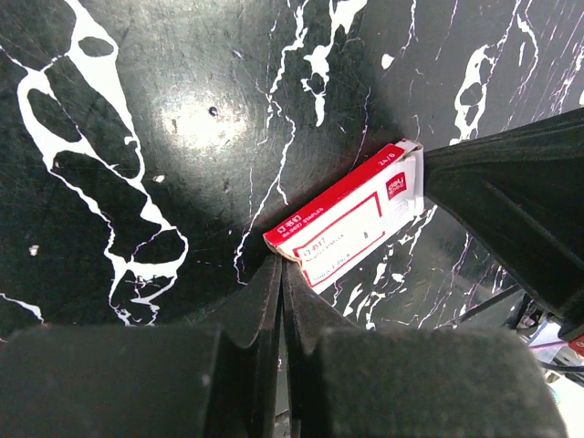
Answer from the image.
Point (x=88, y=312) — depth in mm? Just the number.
116
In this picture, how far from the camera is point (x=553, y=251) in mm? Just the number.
124
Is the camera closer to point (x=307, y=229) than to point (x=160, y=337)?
no
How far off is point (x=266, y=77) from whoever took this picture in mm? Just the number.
111
